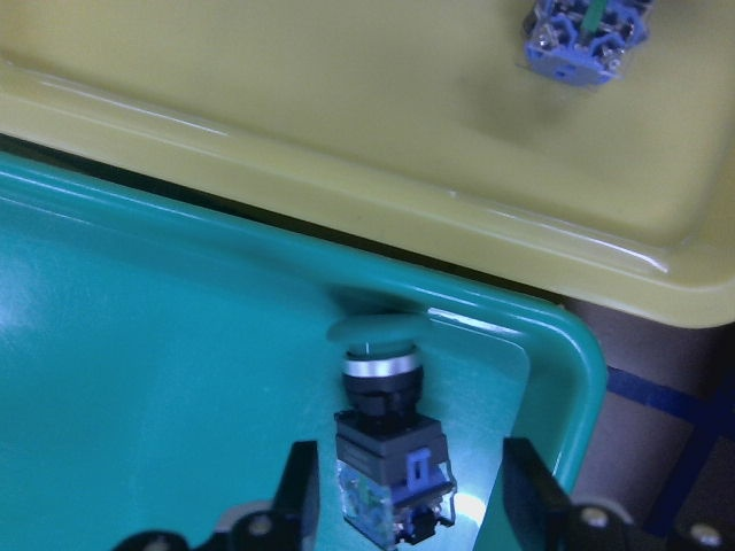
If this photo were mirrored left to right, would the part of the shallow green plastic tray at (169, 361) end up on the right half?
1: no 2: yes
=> 2
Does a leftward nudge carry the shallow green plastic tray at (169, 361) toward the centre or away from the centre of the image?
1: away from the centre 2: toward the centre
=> 1
